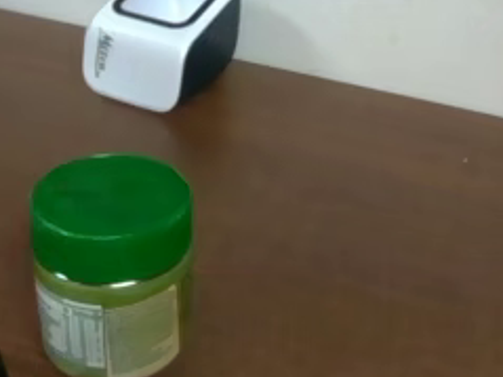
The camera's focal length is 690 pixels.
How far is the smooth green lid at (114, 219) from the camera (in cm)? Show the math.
Actual size: about 6.1 cm
Endpoints: (32, 219), (190, 219)
Apparent size = 190 - 32 = 158 px
Depth = focal length * actual size / apparent size = 690 * 6.1 / 158 = 26.6 cm
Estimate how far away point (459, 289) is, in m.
0.40
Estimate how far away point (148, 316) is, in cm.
28.6
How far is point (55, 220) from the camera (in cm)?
26.6
